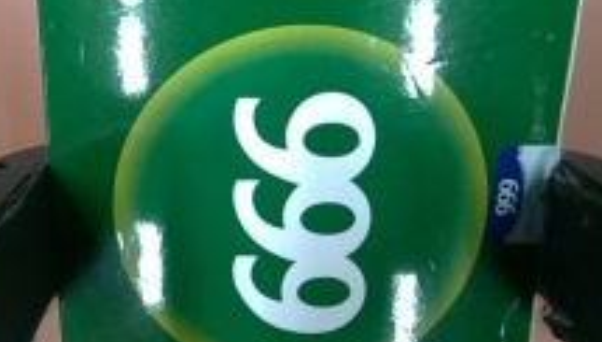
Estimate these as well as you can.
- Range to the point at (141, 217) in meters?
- 0.085 m
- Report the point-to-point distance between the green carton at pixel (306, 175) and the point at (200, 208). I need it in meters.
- 0.016 m
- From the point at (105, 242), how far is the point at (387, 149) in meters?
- 0.042 m
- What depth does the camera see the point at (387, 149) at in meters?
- 0.085 m
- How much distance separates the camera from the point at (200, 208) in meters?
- 0.085 m
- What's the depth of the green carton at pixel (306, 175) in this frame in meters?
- 0.084 m
